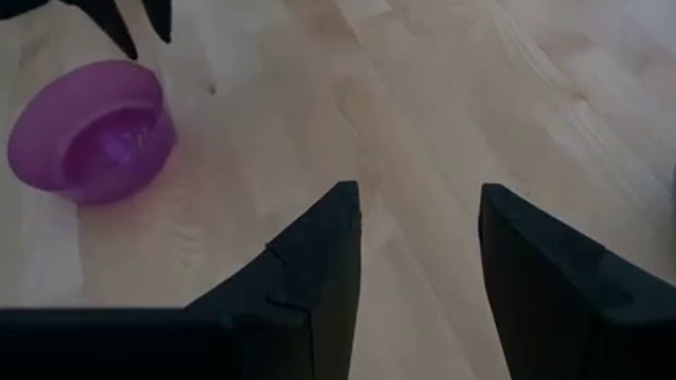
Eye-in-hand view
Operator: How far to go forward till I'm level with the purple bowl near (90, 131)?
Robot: 30.9 centimeters
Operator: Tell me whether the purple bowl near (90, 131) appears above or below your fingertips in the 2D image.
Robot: above
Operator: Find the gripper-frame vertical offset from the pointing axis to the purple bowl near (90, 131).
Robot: down by 11.0 centimeters
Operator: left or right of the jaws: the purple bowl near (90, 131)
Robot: left
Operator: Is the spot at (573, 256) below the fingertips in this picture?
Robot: yes
